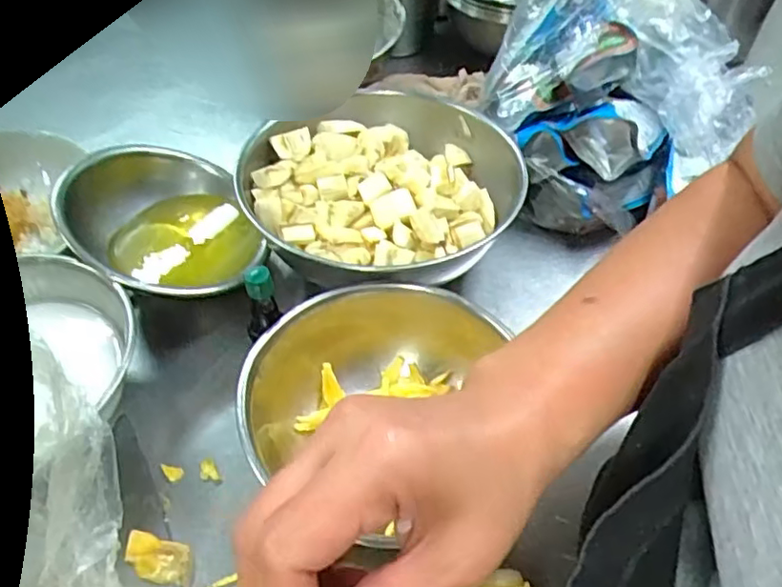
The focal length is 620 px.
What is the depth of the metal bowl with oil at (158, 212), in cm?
49.3
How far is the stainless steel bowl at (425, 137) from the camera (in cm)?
50.5
